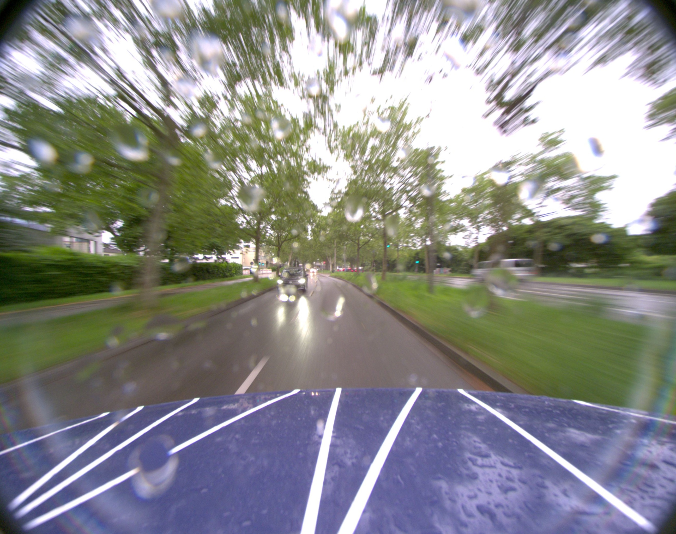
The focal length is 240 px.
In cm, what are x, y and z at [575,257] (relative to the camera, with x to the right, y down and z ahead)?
(2384, -123, 2398)

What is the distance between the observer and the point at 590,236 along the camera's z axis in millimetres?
22257

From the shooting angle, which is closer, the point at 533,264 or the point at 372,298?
the point at 372,298

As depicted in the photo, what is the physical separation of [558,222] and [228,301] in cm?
3177

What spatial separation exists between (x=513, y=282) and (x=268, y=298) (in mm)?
16915

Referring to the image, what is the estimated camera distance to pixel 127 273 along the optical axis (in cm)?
1764

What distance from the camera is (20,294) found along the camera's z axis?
11.5 m

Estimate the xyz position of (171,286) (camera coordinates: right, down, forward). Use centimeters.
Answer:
(-1352, 137, 1911)

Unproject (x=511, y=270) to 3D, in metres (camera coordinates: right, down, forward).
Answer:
(12.46, 0.04, 17.24)

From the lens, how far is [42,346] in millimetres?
4940

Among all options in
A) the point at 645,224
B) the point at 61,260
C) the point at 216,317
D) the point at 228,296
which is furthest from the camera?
the point at 645,224

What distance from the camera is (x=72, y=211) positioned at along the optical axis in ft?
65.0

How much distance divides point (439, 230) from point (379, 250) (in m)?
29.7

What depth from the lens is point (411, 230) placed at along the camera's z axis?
41.5 metres

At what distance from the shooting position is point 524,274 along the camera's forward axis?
53.2 feet

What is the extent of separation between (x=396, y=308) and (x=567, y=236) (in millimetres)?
26740

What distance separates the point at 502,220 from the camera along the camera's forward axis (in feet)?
19.5

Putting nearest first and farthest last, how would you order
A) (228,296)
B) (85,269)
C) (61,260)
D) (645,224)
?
(228,296)
(61,260)
(85,269)
(645,224)

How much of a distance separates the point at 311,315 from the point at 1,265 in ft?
49.5

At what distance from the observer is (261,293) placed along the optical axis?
47.3ft

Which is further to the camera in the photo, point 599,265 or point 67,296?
point 599,265

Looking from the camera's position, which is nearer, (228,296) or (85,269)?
(228,296)

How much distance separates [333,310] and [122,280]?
17754 millimetres
